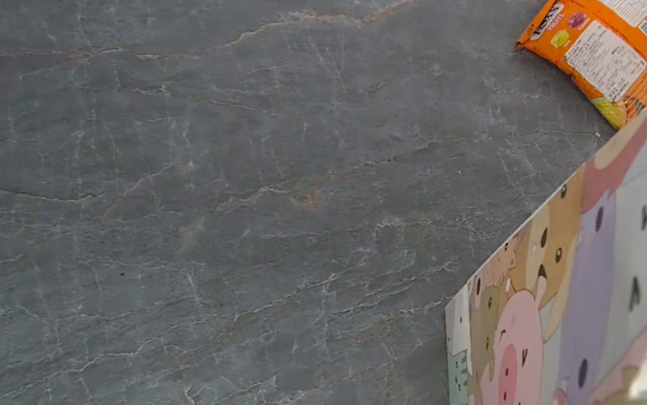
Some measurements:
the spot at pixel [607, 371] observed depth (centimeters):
8
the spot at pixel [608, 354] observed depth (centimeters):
8
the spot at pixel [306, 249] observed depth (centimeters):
36
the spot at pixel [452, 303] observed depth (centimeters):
32
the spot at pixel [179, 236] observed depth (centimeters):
36
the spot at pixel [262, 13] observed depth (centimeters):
43
